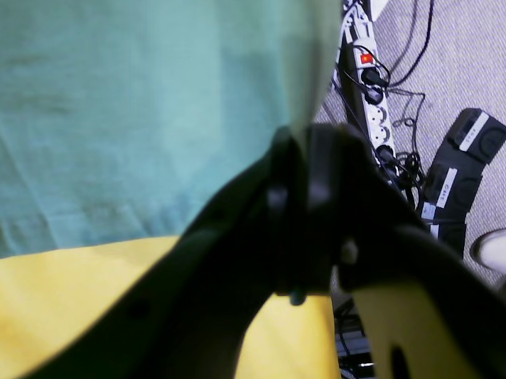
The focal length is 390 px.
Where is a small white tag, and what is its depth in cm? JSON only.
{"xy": [484, 116], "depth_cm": 90.3}
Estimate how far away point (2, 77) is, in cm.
17.1
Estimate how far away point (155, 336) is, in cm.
5.5
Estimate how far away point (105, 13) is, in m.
0.170
